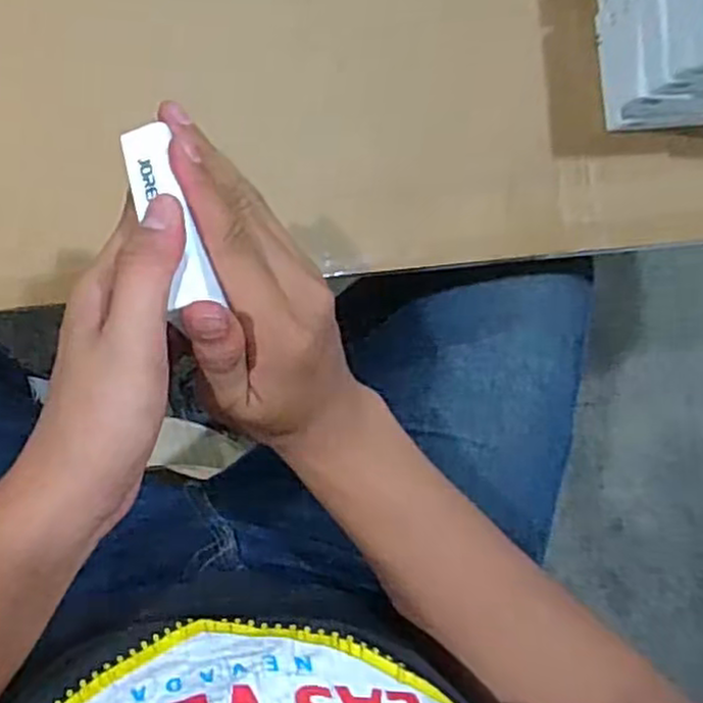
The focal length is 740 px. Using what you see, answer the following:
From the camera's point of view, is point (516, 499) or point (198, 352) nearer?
point (198, 352)

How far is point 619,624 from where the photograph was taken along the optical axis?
1.54 meters

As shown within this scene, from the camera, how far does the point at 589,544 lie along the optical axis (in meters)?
1.46

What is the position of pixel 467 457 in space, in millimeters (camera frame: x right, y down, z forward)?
(73, 72, 538)

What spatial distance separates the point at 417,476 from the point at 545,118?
12.05 inches

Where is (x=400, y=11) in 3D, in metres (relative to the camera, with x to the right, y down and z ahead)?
(0.031, -0.253, 0.570)

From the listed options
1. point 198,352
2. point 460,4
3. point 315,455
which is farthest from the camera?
point 460,4

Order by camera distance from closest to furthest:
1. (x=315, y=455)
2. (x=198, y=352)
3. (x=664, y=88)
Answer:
(x=198, y=352), (x=315, y=455), (x=664, y=88)

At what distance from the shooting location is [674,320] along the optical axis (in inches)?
55.45

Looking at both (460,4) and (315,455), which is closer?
(315,455)

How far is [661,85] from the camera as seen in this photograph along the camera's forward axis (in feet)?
1.69

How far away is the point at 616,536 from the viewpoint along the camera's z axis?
1505mm

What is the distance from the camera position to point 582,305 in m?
0.66

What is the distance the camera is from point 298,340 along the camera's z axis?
1.041ft

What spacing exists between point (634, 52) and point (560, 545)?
105.6cm

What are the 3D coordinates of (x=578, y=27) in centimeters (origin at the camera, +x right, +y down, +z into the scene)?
(15.4, -23.3, 57.7)

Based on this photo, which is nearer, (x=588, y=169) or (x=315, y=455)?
(x=315, y=455)

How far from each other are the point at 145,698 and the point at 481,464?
296 mm

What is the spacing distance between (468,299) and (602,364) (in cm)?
91.5

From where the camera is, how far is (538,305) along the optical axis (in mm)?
618

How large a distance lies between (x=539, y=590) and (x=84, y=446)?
262mm

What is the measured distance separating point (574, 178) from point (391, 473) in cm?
29.7

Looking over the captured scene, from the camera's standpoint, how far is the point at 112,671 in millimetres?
314
